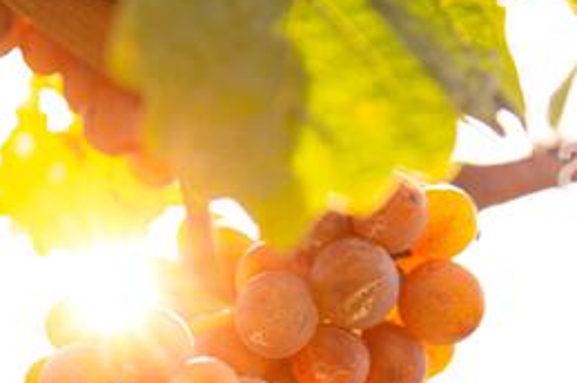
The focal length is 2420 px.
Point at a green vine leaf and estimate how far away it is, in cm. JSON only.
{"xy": [67, 185], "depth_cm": 49.4}
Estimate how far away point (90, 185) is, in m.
0.490
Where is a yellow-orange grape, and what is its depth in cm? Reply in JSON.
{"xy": [355, 283], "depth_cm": 45.0}
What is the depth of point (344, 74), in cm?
35.3
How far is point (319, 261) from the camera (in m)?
0.453
